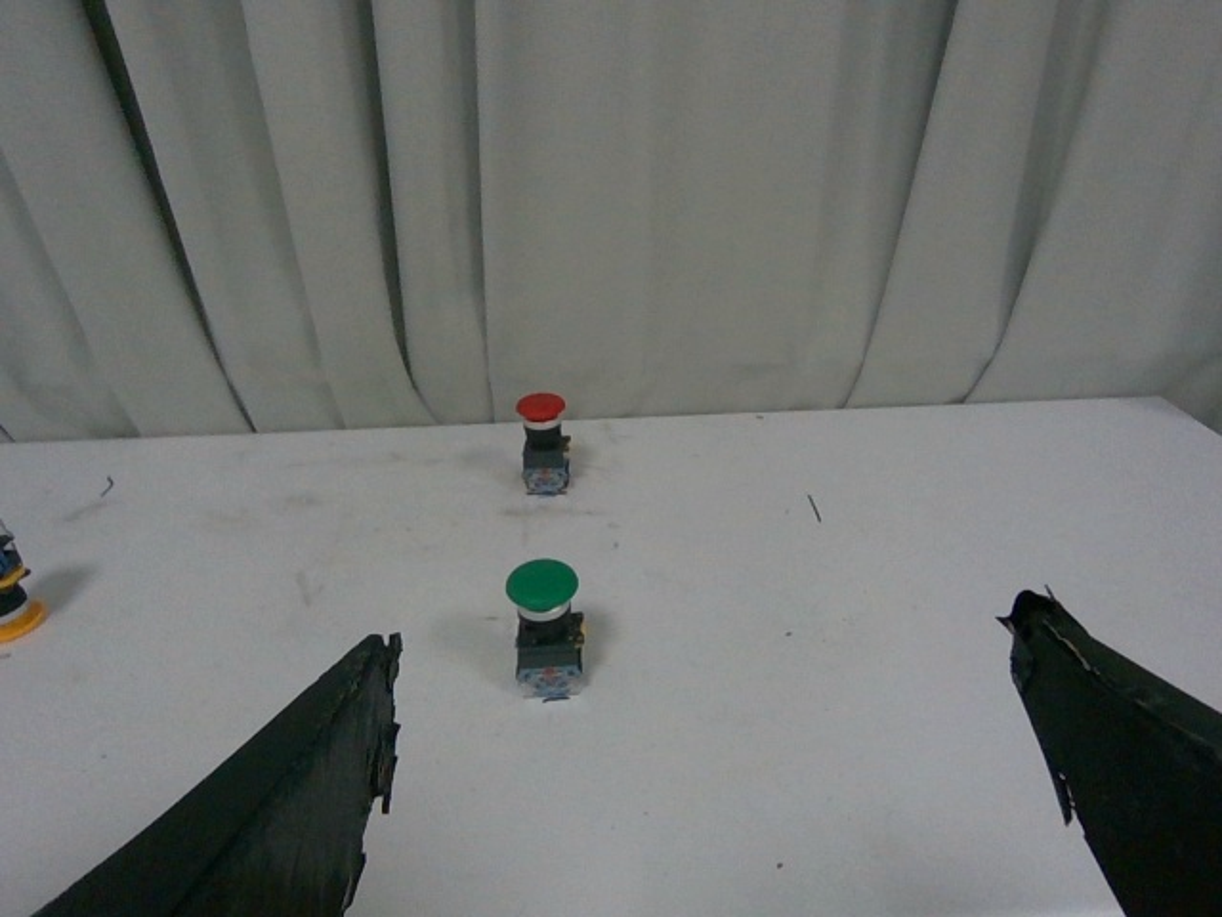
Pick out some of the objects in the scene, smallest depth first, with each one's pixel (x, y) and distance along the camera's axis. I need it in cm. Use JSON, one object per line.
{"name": "green push button", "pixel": [539, 585], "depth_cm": 39.6}
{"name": "red push button", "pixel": [537, 407], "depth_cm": 57.9}

